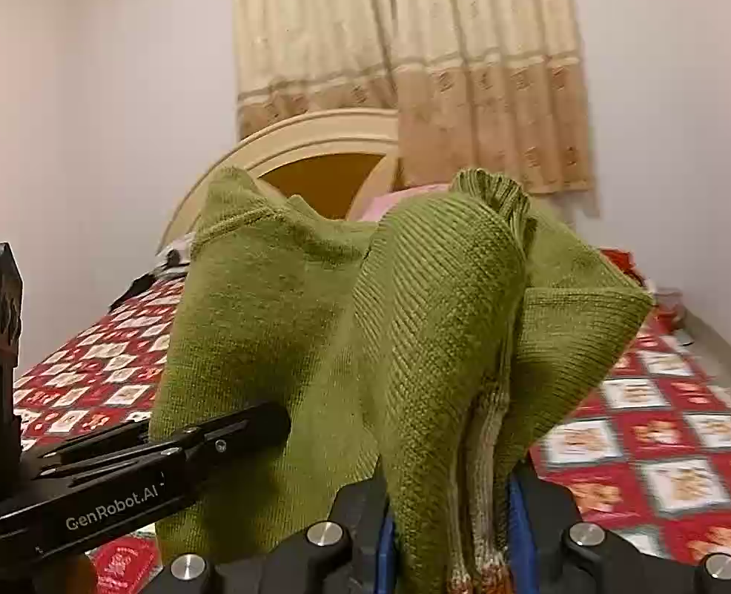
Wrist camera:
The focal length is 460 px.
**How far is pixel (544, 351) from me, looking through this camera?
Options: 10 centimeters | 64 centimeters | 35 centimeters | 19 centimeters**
10 centimeters

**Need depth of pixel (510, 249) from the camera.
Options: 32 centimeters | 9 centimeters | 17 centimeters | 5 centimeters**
9 centimeters

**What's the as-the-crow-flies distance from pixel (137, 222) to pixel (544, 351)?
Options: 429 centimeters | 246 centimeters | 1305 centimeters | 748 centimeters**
246 centimeters

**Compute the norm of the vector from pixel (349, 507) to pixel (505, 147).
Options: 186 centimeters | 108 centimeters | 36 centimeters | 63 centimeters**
186 centimeters

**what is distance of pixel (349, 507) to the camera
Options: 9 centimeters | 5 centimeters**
9 centimeters

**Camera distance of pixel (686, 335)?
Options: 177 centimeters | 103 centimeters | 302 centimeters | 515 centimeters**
177 centimeters

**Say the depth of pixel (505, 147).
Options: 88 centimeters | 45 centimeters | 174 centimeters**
174 centimeters

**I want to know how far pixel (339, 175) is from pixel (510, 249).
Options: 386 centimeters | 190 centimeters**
190 centimeters

